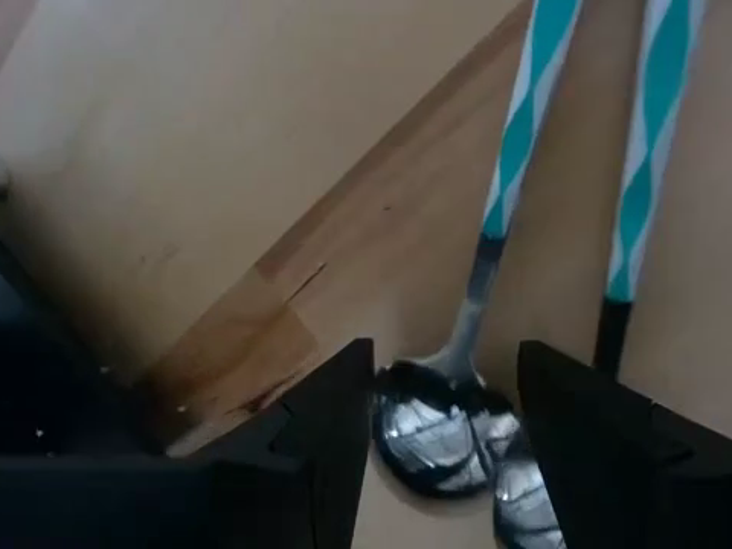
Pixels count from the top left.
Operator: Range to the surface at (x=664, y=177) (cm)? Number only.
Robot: 9
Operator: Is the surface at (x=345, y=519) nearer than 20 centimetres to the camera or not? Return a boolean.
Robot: true
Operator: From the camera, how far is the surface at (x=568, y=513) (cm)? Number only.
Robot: 8
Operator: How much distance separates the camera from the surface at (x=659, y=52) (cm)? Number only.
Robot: 8
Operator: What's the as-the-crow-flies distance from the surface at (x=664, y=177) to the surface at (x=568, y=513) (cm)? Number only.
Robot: 6
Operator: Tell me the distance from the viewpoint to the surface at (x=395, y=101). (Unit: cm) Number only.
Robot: 11
